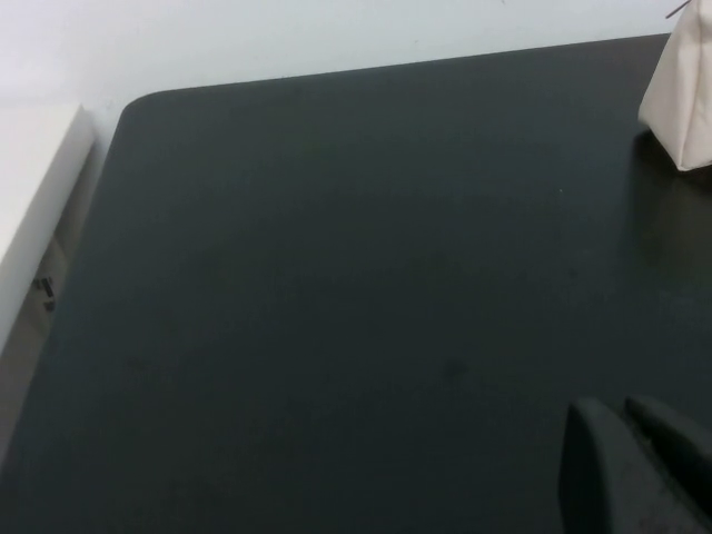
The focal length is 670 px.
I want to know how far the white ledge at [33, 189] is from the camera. 482 mm
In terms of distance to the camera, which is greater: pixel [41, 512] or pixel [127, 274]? Pixel [127, 274]
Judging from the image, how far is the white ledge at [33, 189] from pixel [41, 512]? 273 mm
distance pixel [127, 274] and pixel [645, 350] 283 mm
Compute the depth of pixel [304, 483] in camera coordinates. 282 mm
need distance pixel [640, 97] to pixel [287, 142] 259 mm
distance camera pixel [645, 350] 317 mm
